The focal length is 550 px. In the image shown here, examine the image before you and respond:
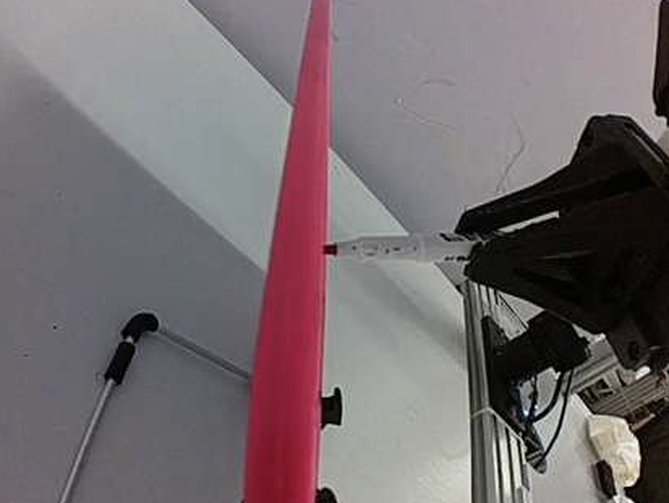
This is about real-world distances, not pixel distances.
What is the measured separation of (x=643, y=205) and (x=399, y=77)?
1.945ft

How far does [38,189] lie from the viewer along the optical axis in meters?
0.32

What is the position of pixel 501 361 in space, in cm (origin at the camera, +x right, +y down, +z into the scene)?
(22.5, 14.6, 71.1)

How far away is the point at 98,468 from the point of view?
9.68 inches

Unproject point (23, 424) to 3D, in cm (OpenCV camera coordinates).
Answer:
(-14.8, 8.5, 22.7)

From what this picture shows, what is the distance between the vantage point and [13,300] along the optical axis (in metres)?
0.26

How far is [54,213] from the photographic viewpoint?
1.039 feet

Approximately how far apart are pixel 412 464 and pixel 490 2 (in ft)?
1.89

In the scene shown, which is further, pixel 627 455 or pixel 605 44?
pixel 627 455

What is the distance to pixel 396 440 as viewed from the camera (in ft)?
1.55

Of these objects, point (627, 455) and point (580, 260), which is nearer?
point (580, 260)

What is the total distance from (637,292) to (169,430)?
25.1 centimetres

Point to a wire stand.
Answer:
[114,453]

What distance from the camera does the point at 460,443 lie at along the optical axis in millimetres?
560

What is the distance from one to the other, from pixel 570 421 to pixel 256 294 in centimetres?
70.6

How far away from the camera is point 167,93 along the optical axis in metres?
0.51

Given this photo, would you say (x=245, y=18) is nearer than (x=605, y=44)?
No

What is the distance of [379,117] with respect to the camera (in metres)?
0.76
